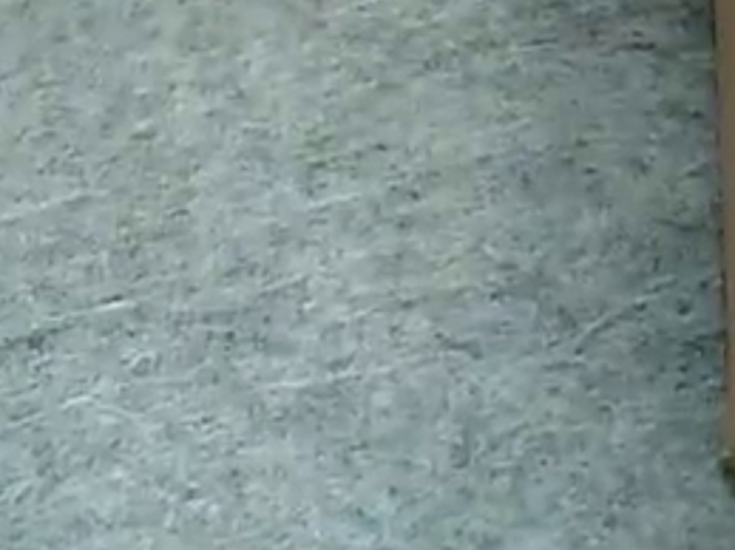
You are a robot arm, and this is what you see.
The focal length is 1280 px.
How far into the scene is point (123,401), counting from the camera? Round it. In camera coordinates, point (123,401) has a depth of 8 in.
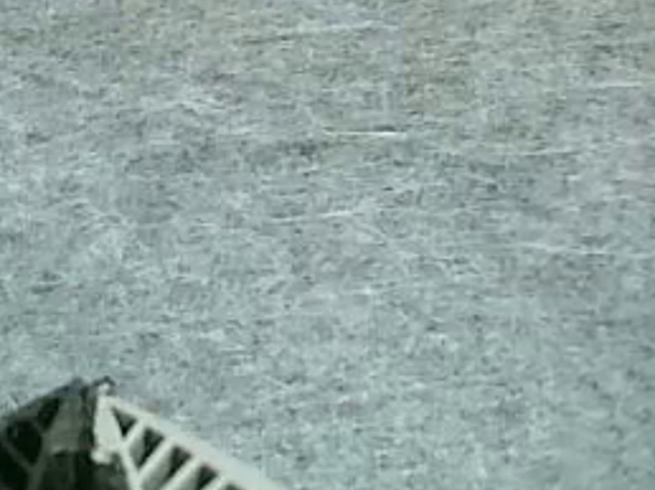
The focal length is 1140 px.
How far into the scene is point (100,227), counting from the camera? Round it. In camera coordinates, point (100,227) has a depth of 8 in.
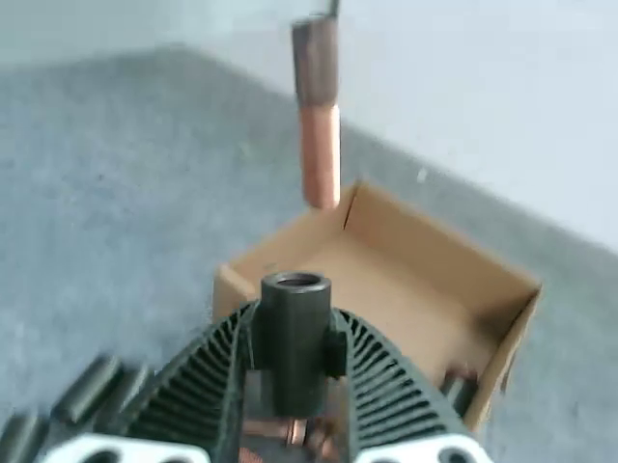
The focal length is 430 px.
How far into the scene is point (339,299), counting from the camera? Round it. In camera coordinates, point (339,299) has a depth of 12 in.
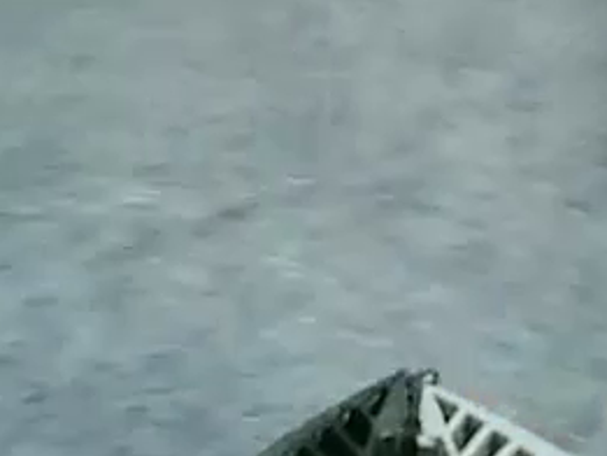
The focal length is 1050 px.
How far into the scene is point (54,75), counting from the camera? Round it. In camera coordinates, point (54,75) has a depth of 10 in.
